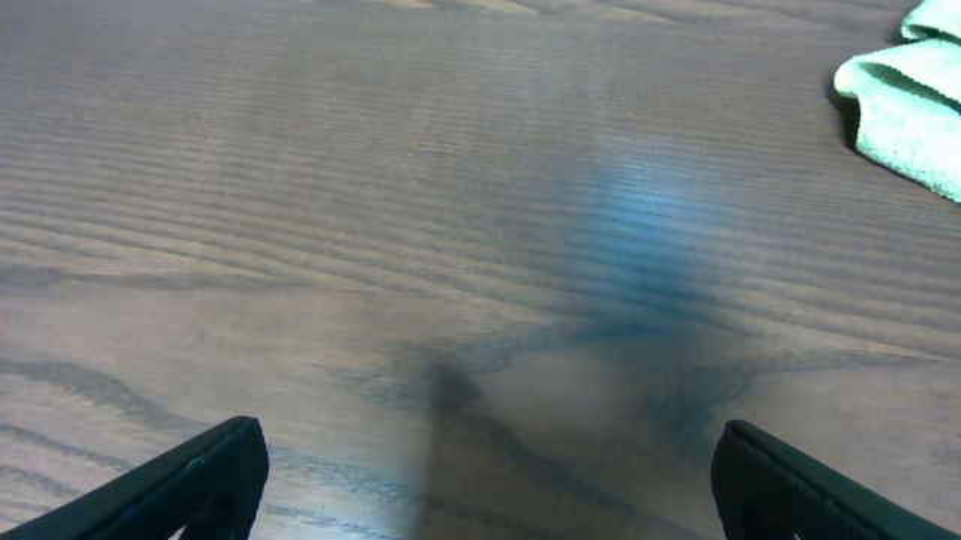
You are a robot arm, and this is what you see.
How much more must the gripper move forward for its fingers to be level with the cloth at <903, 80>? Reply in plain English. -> Measured along the approach axis, the fingertips are short of the cloth at <903, 80> by 6.6 in.
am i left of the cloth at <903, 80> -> yep
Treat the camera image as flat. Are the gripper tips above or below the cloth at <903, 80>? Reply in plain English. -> In the camera image, the gripper tips are below the cloth at <903, 80>.
